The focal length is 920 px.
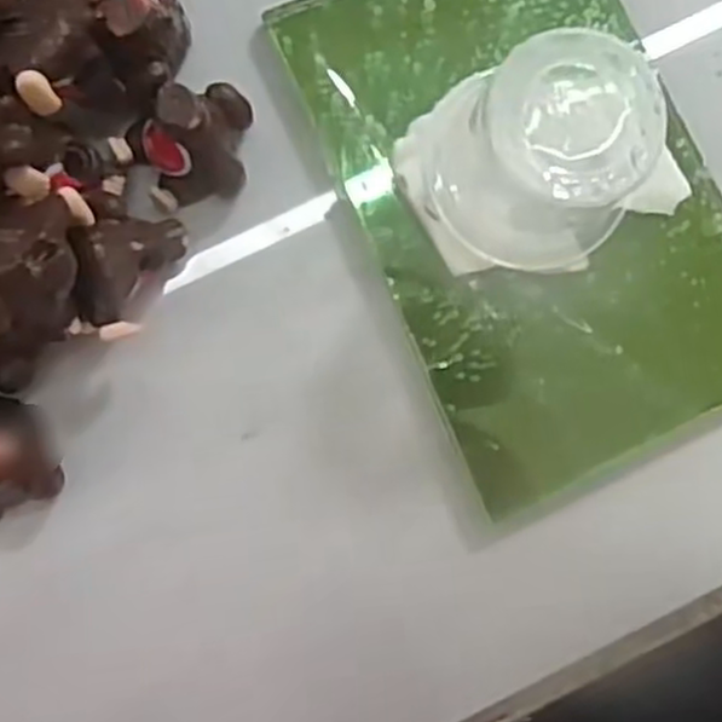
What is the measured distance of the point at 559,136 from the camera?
134mm

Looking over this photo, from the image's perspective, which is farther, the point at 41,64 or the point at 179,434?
the point at 179,434

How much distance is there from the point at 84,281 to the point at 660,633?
0.128 meters

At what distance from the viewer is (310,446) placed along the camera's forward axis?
17.4 cm

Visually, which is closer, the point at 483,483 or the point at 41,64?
the point at 41,64

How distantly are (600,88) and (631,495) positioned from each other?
8.2 centimetres

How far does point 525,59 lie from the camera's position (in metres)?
0.134

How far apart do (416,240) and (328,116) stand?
29mm

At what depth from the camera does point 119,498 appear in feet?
0.570

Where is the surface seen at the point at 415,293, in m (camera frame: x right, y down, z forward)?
(0.010, -0.013, 0.171)

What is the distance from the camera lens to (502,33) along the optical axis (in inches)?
6.73

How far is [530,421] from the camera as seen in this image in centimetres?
17.2

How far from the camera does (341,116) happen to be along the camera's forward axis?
170 mm

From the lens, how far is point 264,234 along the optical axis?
0.173 m

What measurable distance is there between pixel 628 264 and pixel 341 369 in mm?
57

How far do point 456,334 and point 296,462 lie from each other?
1.51 inches

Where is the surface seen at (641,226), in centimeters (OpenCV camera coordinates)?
(5.3, -2.5, 17.0)

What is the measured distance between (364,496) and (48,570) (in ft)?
0.194

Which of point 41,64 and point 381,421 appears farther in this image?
point 381,421

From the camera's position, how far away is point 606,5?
17.1 cm

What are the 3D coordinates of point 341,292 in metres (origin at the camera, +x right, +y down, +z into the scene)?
(-0.004, -0.013, 0.174)
